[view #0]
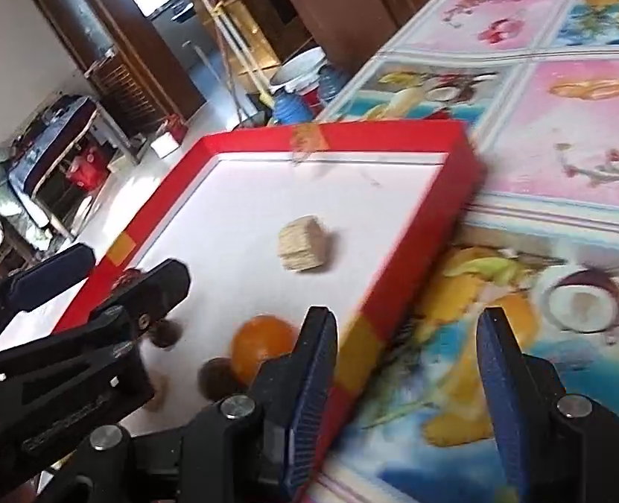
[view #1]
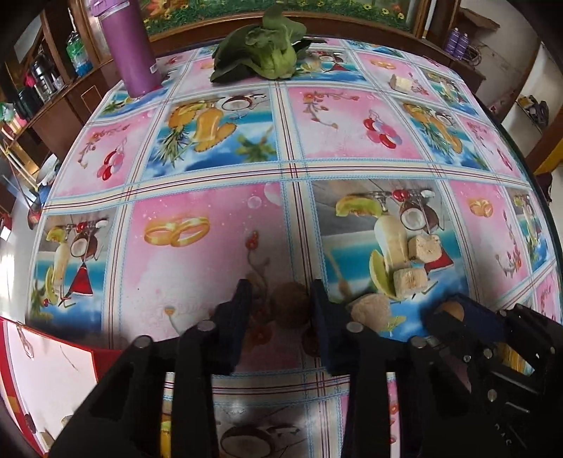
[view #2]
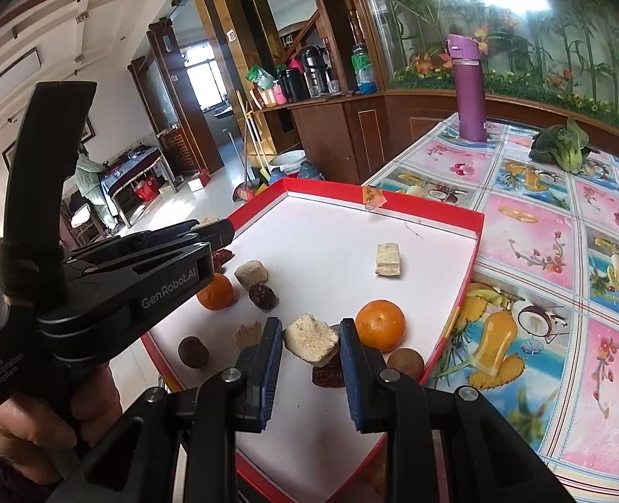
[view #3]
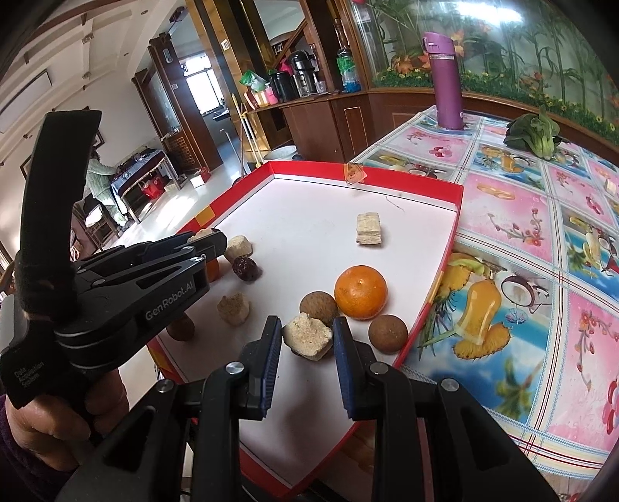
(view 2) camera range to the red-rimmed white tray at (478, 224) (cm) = 20.2
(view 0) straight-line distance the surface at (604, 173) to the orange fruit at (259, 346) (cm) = 17.7
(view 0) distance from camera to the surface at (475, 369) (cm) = 16.5
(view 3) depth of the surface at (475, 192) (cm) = 22.4
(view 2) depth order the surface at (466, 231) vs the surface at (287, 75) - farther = surface at (287, 75)
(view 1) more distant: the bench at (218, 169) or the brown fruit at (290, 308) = bench
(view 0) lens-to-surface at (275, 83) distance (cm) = 194.0
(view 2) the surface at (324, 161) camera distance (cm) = 166.8
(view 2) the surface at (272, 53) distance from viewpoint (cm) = 164.5
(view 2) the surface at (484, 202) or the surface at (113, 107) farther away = surface at (113, 107)
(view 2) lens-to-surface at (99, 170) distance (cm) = 258.3
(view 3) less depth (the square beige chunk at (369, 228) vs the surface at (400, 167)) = square beige chunk at (369, 228)
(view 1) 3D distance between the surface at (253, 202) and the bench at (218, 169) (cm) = 4.4
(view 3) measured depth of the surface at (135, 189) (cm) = 289.6
